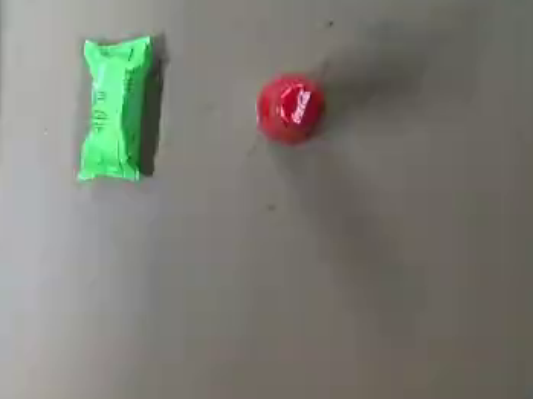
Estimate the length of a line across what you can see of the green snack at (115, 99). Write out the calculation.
Physical size ≈ 11.6 cm
Endpoints: (112, 176), (118, 43)
Apparent size = √((118 - 112)² + (176 - 43)²) = 133 px
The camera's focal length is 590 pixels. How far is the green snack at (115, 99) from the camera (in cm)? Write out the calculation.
Depth = focal length × physical size / apparent size = 590 × 11.6 / 133 = 51.5 cm
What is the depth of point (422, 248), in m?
0.555
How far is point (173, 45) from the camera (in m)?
0.529
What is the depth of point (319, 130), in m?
0.537
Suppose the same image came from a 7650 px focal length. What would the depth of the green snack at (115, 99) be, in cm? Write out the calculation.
Depth = focal length × physical size / apparent size = 7650 × 11.6 / 133 = 667.2 cm
